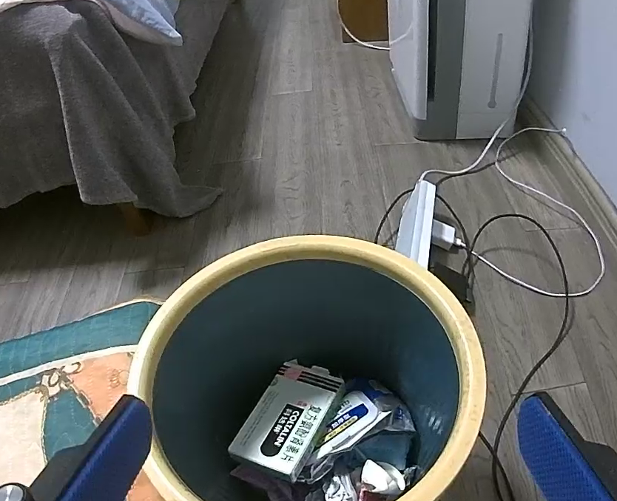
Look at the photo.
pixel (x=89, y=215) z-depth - 90.8 centimeters
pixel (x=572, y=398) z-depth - 51.4 centimeters
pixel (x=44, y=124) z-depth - 64.5 centimeters
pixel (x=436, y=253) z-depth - 70.9 centimeters
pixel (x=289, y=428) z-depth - 41.7 centimeters
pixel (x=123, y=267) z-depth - 78.6 centimeters
